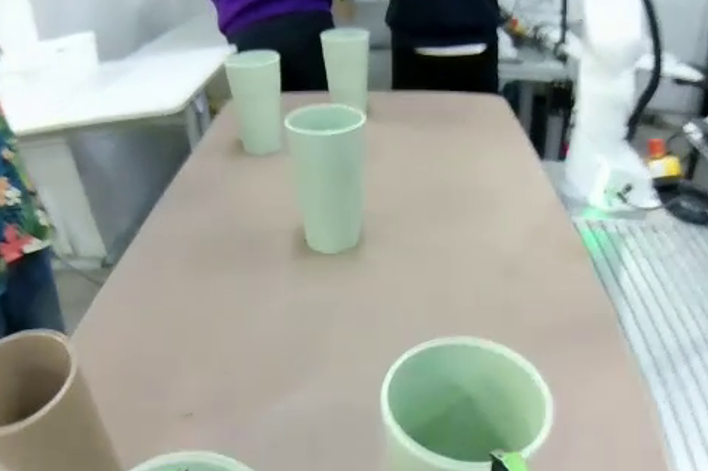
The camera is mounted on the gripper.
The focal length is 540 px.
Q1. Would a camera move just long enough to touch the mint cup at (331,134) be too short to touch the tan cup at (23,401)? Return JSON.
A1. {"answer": "no"}

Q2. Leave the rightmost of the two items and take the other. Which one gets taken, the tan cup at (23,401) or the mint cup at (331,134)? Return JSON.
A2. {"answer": "the tan cup"}

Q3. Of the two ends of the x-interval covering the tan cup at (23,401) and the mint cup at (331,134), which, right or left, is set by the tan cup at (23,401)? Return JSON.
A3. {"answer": "left"}

